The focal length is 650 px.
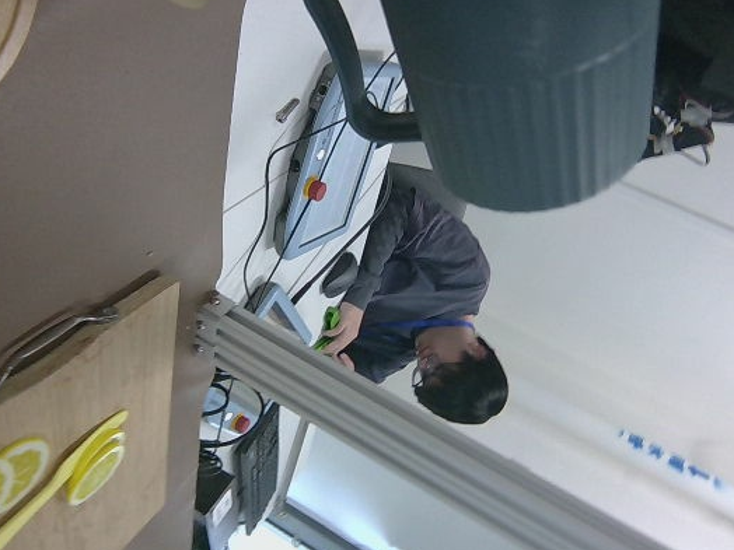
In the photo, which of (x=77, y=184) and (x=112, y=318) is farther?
(x=112, y=318)

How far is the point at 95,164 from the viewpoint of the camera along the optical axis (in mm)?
393

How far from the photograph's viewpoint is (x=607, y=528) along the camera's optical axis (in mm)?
504

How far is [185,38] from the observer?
0.412 meters

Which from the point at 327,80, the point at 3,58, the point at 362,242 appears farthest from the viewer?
the point at 362,242

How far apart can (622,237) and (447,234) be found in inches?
45.65

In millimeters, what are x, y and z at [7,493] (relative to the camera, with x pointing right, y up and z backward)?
(-239, -146, -428)

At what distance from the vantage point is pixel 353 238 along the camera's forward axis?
1213mm

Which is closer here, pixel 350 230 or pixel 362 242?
pixel 350 230

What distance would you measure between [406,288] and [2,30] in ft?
4.326

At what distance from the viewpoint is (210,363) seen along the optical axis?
66.0 centimetres

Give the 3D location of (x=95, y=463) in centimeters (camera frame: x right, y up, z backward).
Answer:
(-21.3, -14.9, -50.8)

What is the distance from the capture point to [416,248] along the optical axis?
4.997 ft

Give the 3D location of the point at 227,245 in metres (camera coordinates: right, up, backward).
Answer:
(-0.181, 0.038, -0.838)

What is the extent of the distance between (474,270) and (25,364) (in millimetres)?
1258

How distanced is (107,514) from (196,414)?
14.7cm

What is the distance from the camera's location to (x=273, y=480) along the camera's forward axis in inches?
61.10

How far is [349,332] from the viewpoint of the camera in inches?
57.47

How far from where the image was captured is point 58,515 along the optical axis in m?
0.517

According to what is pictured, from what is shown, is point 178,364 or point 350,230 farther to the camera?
point 350,230

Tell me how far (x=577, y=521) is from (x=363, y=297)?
984 millimetres

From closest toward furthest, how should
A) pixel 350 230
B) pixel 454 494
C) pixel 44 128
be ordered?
pixel 44 128 < pixel 454 494 < pixel 350 230

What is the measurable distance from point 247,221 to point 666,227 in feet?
6.361
